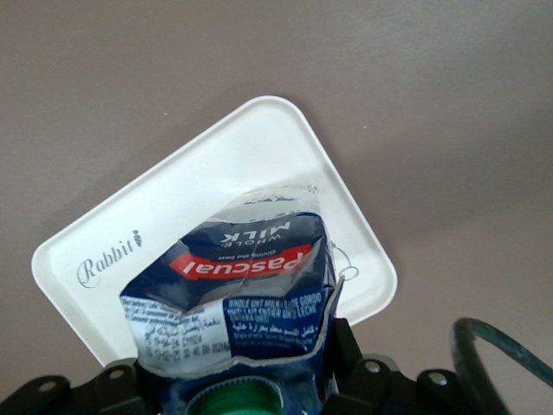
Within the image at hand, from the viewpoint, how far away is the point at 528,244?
0.962 feet

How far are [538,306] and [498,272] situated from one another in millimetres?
51

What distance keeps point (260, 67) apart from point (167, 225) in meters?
0.162

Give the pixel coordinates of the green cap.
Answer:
(233,404)

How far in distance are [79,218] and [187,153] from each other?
0.389ft

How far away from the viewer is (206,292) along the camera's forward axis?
0.359 ft

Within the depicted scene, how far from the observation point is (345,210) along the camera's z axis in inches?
11.55

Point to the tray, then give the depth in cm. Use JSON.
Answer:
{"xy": [216, 164], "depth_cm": 29.3}

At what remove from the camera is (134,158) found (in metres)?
0.302

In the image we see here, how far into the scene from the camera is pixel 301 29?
0.270 metres

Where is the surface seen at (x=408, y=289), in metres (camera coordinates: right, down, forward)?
(0.121, 0.075, 0.311)

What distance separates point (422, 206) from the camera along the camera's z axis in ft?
0.961

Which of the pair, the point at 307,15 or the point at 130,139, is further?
the point at 130,139

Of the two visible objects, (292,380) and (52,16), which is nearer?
(292,380)

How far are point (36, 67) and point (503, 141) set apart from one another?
0.406 meters

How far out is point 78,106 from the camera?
0.296 metres

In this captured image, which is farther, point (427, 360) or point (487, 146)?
point (427, 360)

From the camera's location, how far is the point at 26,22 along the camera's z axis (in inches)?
11.17

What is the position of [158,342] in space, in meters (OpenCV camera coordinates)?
(-0.038, 0.042, 0.105)
